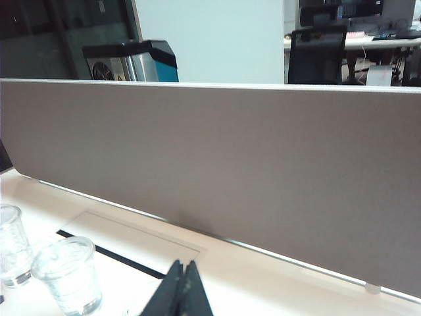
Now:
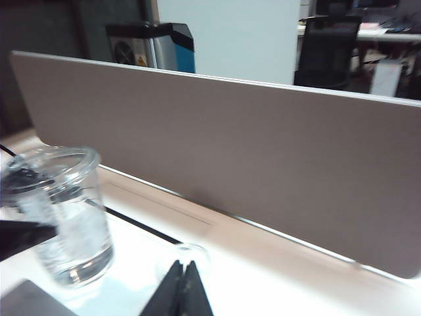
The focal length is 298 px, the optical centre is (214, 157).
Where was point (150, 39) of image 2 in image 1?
[128, 57]
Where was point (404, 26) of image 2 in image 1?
[390, 33]
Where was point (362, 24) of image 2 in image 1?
[347, 34]
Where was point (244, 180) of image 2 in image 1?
[231, 197]
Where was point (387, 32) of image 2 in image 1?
[373, 39]
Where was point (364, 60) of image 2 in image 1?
[354, 69]
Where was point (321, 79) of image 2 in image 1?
hidden
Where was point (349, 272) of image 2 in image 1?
[362, 297]
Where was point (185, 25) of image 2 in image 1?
[165, 41]
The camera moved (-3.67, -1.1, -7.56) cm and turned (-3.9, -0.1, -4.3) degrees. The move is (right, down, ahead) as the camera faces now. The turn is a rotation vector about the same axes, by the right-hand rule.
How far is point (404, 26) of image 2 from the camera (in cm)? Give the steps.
Same point in image 1: (390, 33)
Lens distortion: small
Without the rotation = (390, 33) rotated by (3.9, 0.1, 4.3) degrees = (406, 23)
Disparity in y = 23 - 26 = -3 px, too small to triangulate
Estimated depth ≈ 309.4 cm
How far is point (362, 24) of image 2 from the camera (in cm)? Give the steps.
Same point in image 1: (347, 34)
Lens distortion: small
Without the rotation = (347, 34) rotated by (3.9, 0.1, 4.3) degrees = (362, 20)
Disparity in y = 20 - 24 = -4 px, too small to triangulate
Estimated depth ≈ 331.3 cm
